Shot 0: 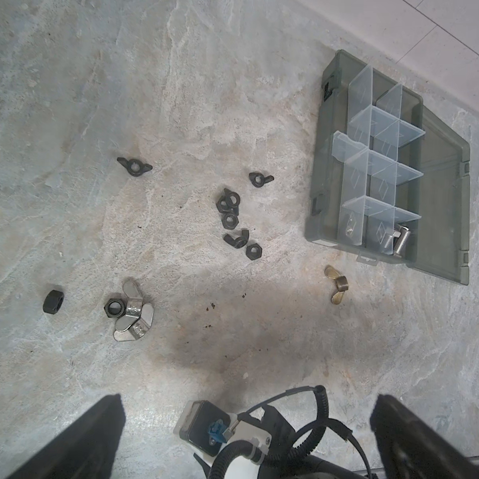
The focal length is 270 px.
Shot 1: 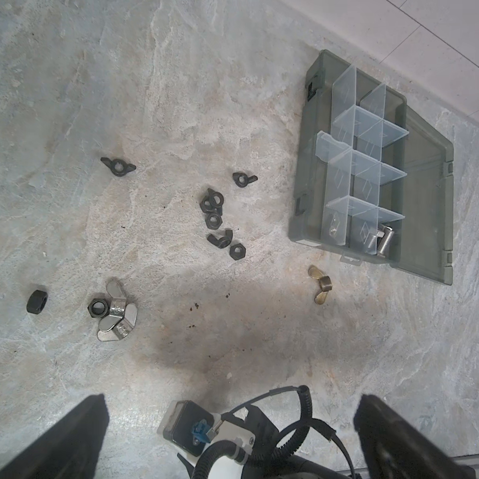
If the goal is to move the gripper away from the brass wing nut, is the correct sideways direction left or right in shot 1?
Left
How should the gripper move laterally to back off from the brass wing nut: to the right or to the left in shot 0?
Left
